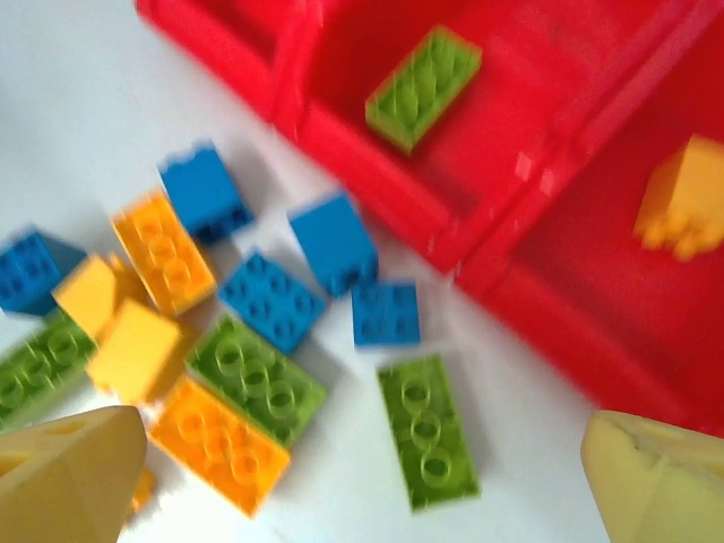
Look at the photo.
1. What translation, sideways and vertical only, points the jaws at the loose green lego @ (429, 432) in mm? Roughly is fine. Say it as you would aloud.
Twenty-nine millimetres to the right, eighty-two millimetres down
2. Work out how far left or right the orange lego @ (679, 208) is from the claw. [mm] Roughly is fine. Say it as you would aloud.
One hundred forty-six millimetres to the right
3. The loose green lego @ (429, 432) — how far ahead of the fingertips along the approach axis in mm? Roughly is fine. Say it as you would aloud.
Seventy-seven millimetres
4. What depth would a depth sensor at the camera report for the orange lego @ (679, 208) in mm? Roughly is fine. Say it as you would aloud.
Two hundred five millimetres
